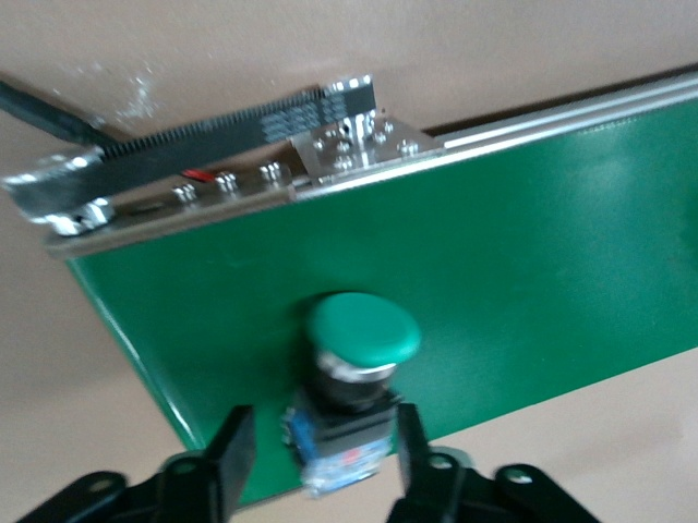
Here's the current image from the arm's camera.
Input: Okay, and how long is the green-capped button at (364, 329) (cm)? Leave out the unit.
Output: 4.0
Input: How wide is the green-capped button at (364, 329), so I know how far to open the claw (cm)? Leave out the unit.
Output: 2.9
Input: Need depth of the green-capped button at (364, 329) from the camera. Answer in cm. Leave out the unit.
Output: 15.7
